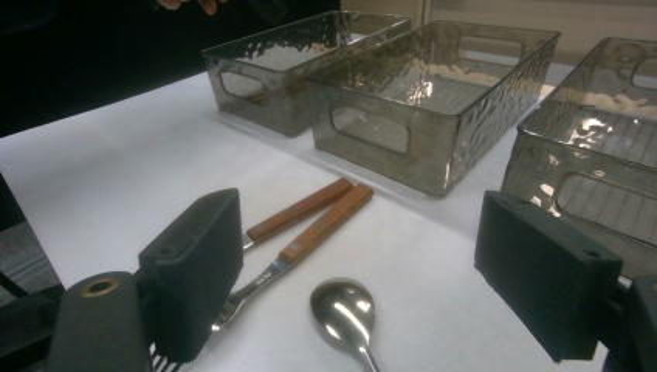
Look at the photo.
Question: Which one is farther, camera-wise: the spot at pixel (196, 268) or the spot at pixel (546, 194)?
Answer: The spot at pixel (546, 194), I'd say.

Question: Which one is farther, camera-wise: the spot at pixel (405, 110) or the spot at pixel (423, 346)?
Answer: The spot at pixel (405, 110), I'd say.

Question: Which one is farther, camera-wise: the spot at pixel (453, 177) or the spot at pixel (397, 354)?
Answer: The spot at pixel (453, 177), I'd say.

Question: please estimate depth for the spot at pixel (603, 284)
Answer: That's 2.5 inches.

